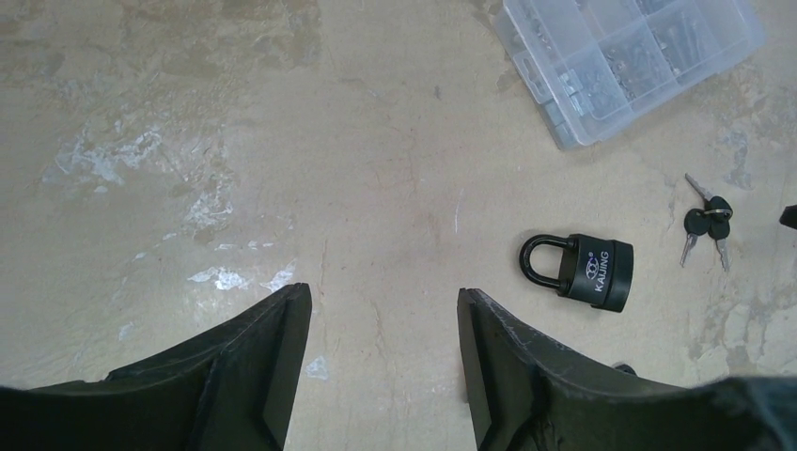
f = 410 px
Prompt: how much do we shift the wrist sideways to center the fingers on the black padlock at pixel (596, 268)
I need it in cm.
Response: right 15.8 cm

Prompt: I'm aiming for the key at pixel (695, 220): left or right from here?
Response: right

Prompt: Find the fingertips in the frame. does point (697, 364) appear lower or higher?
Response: lower

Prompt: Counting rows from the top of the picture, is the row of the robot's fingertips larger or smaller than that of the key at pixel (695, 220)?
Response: larger

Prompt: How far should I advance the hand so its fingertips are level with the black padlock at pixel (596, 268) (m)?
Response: 0.105 m

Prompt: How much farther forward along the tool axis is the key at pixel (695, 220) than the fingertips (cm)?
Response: 16.5 cm

